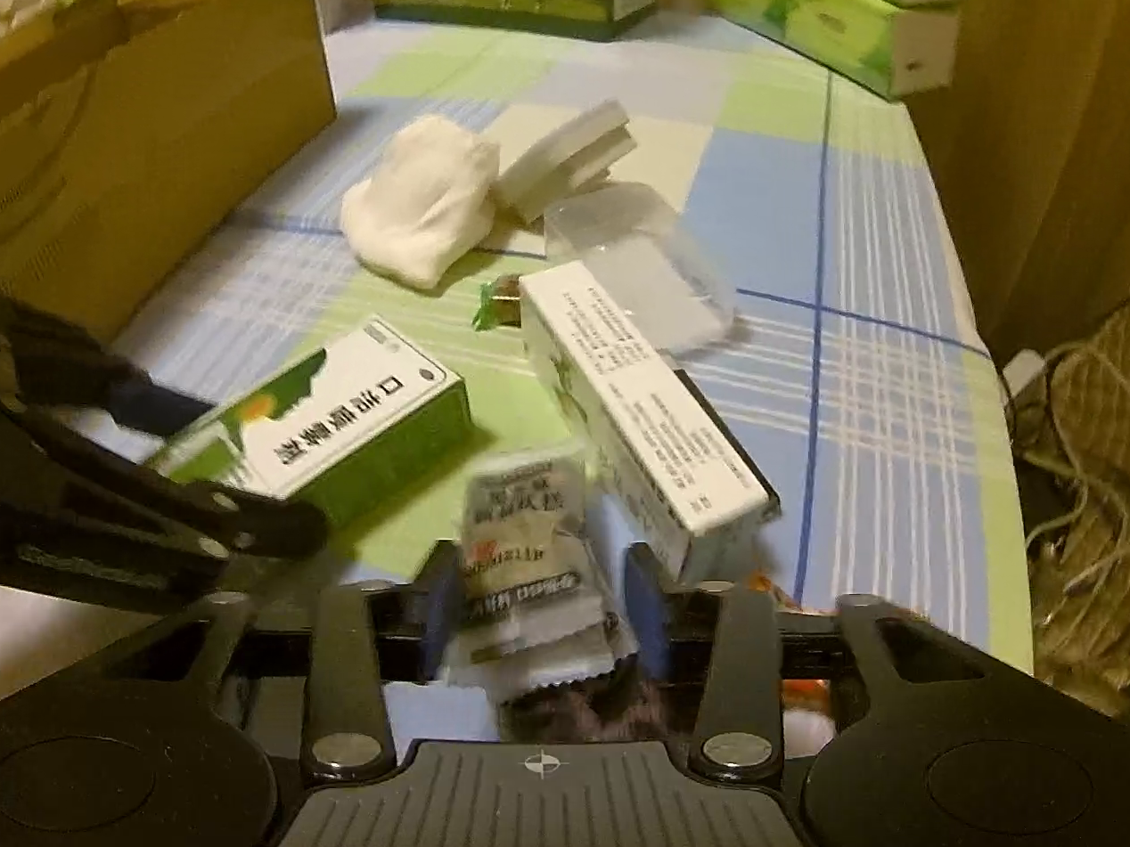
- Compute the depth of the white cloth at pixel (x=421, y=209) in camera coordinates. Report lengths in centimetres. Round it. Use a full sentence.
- The z-distance from the camera to the white cloth at pixel (x=421, y=209) is 31 centimetres.
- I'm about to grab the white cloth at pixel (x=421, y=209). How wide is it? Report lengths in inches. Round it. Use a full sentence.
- The true width of the white cloth at pixel (x=421, y=209) is 3 inches.
